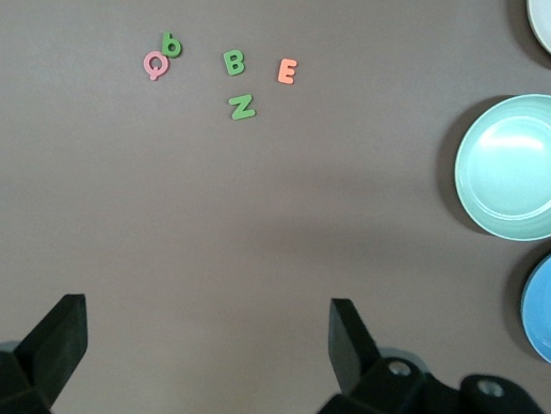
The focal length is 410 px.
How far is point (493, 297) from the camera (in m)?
0.590
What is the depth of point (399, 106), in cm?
56.6
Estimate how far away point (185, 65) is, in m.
0.566
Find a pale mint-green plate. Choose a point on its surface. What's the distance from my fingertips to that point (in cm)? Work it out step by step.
Where the fingertips would meet: at (208, 318), depth ~ 16.4 cm
Pale mint-green plate: at (514, 157), depth ~ 56.3 cm
Forward = object depth - fingertip depth = 56.3 - 16.4 = 39.9 cm
Right of the fingertips ~ 39.5 cm
Down from the fingertips ~ -6.9 cm
Straight-line distance = sqrt(forward**2 + right**2 + down**2) = sqrt(39.9**2 + 39.5**2 + (-6.9)**2) = 56.6 cm
